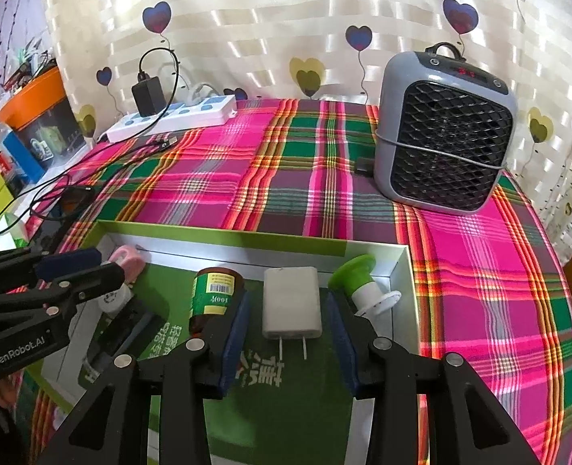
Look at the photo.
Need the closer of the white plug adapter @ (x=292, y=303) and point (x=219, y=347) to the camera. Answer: point (x=219, y=347)
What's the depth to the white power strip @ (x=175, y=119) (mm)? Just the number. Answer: 334
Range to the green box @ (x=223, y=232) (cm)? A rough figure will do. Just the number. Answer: 15
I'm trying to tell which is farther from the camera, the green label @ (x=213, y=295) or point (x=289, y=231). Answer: point (x=289, y=231)
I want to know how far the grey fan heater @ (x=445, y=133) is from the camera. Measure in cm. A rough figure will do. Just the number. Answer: 14
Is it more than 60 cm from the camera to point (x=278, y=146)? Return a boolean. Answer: false
